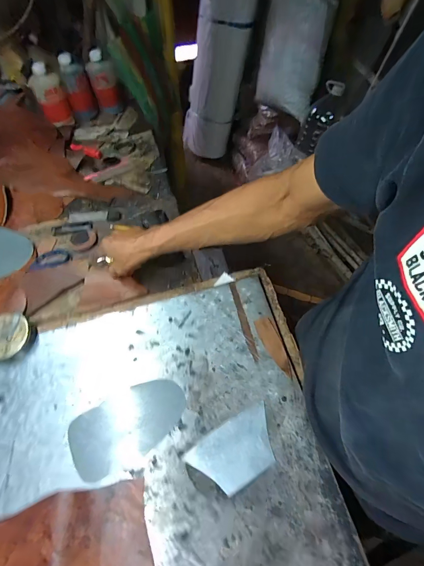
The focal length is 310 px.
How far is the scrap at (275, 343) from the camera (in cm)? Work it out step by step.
Edge pixels: (260, 317), (290, 378)
Physical size ≈ 10.4 cm
Size in the image = √((290 - 260)² + (378 - 317)²) = 68 px
Distance from the camera = focal length · physical size / size in the image = 310 · 10.4 / 68 = 47.4 cm
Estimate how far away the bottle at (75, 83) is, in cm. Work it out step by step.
Edge pixels: (65, 52), (89, 121)
Physical size ≈ 20.3 cm
Size in the image = √((89 - 65)² + (121 - 52)²) = 73 px
Distance from the camera = focal length · physical size / size in the image = 310 · 20.3 / 73 = 86.2 cm
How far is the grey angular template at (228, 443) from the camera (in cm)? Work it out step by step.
Edge pixels: (186, 464), (264, 405)
Physical size ≈ 13.2 cm
Size in the image = √((264 - 186)² + (464 - 405)²) = 98 px
Distance from the camera = focal length · physical size / size in the image = 310 · 13.2 / 98 = 41.8 cm
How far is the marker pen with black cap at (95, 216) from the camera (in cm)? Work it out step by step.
Edge pixels: (67, 216), (122, 215)
Physical size ≈ 11.9 cm
Size in the image = √((122 - 67)² + (216 - 215)²) = 55 px
Distance from the camera = focal length · physical size / size in the image = 310 · 11.9 / 55 = 67.1 cm
